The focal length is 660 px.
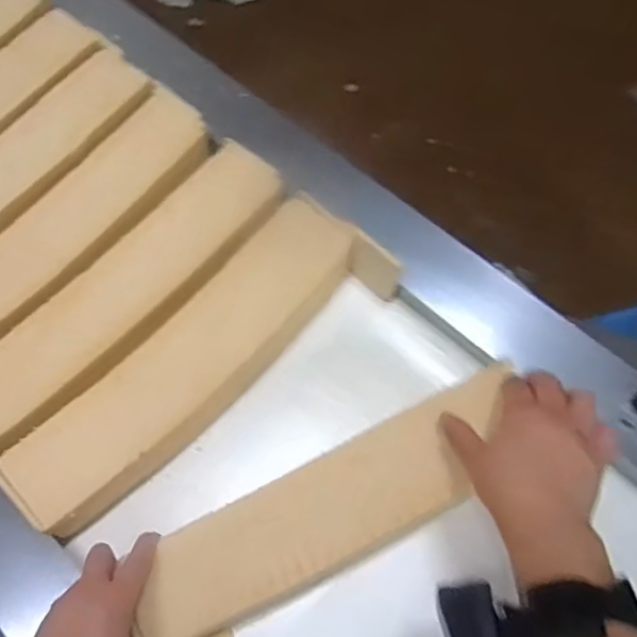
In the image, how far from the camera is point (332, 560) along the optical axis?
489mm

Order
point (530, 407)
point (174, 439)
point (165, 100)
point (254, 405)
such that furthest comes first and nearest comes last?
point (165, 100) → point (254, 405) → point (174, 439) → point (530, 407)

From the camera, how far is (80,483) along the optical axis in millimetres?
496

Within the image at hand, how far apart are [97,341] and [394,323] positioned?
10.81 inches

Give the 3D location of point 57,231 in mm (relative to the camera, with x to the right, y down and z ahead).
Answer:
(-246, -82, 594)

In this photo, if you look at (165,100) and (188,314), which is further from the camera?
(165,100)

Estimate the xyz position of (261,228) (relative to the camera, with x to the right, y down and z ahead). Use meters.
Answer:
(-0.057, -0.081, 0.617)

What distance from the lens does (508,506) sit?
44.0 cm

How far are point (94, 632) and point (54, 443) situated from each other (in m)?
0.17

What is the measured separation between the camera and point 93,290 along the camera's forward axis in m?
0.57

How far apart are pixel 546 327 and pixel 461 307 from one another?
80 mm

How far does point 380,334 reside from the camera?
2.109 ft

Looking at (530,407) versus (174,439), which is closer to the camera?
(530,407)

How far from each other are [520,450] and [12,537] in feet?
1.34

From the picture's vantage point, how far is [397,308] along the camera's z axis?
2.131 ft

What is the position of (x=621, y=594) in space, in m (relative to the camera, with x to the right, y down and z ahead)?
(0.158, 0.152, 0.391)

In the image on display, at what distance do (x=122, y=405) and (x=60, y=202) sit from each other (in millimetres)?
216

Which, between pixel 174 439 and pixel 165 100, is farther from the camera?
pixel 165 100

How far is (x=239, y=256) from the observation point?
0.60m

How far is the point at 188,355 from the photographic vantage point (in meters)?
0.55

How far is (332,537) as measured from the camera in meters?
0.50

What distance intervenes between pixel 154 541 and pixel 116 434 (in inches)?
3.62

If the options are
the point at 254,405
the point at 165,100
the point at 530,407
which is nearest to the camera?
the point at 530,407
